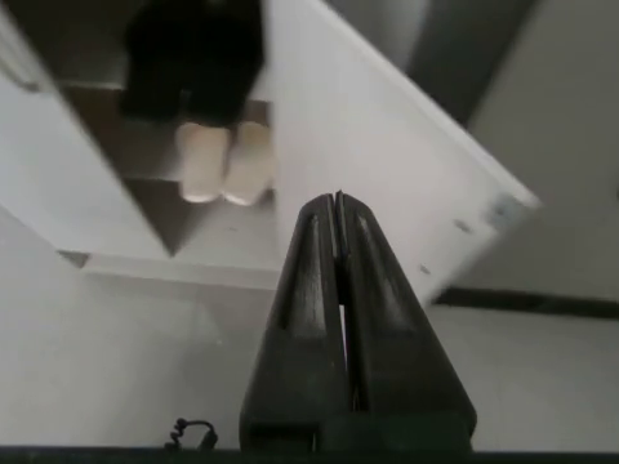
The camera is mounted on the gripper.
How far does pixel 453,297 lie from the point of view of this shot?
107.7 centimeters from the camera.

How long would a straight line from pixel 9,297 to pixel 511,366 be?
Around 130.7 centimeters, point to point.

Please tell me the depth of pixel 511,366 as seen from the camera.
The depth is 102.4 centimeters.

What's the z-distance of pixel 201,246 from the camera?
Its depth is about 100.3 centimeters.

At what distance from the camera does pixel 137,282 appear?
Around 111.3 centimeters.

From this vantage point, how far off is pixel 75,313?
107.8 centimeters or so.

